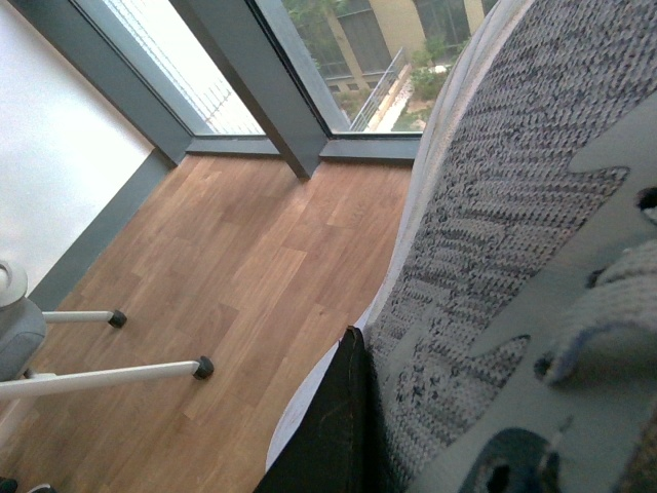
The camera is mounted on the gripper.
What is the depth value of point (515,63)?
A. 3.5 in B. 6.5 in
A. 3.5 in
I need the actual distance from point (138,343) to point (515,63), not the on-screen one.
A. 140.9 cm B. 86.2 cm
A. 140.9 cm
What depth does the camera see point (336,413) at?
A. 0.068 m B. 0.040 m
A. 0.068 m
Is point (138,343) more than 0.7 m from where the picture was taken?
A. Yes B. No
A. Yes
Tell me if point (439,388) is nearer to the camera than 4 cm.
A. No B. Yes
A. No
